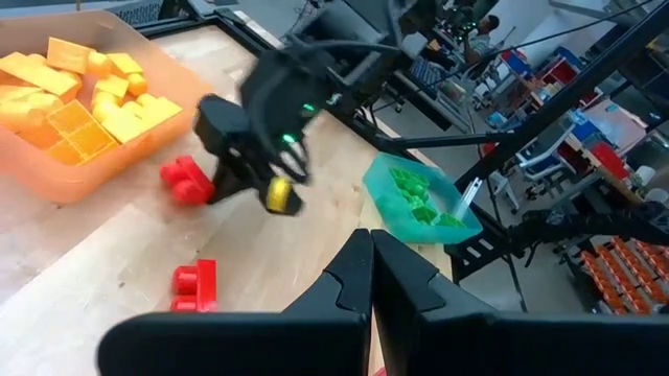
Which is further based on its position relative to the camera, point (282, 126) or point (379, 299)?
point (282, 126)

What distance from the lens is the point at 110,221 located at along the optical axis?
34.1cm

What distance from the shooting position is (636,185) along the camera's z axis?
3276 millimetres

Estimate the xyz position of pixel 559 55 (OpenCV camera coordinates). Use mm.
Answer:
(3187, -1942, 4799)

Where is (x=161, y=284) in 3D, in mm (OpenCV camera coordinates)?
(-173, 92, 332)

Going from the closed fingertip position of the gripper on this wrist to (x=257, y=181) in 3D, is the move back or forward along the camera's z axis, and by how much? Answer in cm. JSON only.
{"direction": "forward", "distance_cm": 24.5}

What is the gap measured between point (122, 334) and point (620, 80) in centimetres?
551.7

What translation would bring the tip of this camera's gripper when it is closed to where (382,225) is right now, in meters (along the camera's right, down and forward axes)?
(0.073, 0.043, 0.520)

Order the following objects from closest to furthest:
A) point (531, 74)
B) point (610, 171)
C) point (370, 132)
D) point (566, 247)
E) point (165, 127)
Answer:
point (165, 127), point (370, 132), point (610, 171), point (566, 247), point (531, 74)

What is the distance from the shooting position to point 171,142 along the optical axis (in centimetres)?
45.6

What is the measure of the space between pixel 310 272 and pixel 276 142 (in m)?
0.199

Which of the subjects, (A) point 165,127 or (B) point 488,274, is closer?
(A) point 165,127

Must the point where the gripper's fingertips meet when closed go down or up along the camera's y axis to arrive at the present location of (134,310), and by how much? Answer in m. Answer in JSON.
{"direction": "down", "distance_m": 0.089}

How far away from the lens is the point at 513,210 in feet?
11.738

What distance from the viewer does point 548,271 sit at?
11.372 feet

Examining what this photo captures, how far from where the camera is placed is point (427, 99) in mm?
1217

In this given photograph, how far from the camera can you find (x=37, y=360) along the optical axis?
9.72 inches

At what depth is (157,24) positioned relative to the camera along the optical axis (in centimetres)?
59.3

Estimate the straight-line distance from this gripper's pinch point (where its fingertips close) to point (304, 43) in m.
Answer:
0.231

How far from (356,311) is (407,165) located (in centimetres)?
69.8

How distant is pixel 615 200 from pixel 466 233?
3558 millimetres

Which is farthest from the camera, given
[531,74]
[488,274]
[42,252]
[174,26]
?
[531,74]

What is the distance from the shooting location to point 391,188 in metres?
0.632

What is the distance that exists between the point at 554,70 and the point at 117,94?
19.227ft

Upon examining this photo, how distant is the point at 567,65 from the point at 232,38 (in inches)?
216.89

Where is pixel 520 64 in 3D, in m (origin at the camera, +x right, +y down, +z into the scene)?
(2.733, -1.902, 5.022)

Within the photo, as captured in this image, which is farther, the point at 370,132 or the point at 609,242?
the point at 609,242
